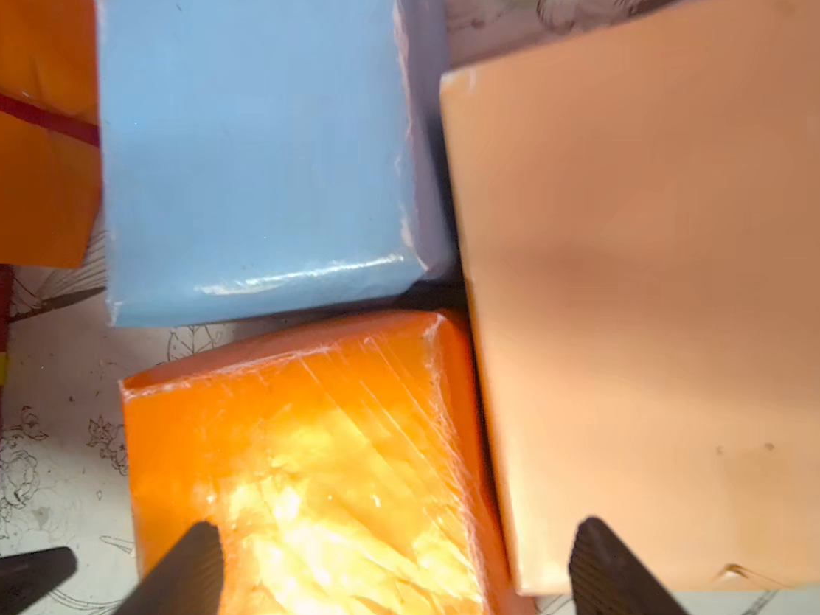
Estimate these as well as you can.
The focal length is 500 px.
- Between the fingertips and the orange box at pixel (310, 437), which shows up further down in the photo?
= the fingertips
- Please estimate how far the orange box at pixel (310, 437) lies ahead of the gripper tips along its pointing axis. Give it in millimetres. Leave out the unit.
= 63
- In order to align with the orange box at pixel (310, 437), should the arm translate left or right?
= left
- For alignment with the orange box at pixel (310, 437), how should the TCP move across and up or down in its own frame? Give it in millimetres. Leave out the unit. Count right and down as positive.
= [-29, 34]
